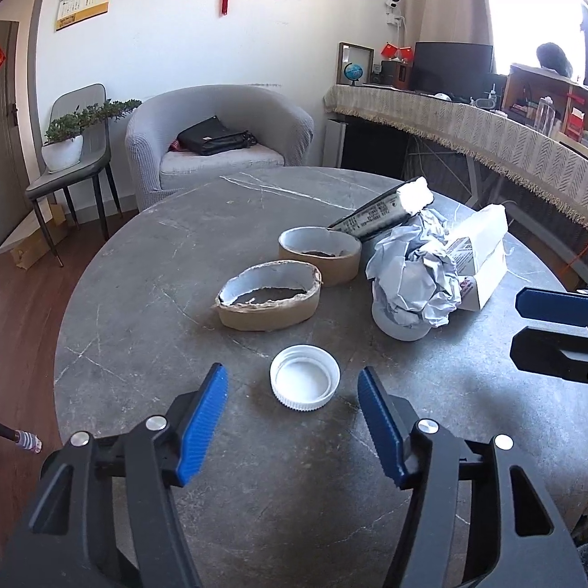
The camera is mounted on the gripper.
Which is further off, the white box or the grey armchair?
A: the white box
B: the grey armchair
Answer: B
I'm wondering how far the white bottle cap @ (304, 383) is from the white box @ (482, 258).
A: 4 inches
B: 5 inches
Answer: B
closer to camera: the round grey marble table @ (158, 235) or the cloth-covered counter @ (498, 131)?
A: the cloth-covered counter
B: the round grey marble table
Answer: B
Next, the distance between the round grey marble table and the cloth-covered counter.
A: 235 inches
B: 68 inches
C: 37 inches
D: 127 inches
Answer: C
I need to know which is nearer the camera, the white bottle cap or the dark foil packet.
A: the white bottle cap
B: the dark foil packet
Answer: A
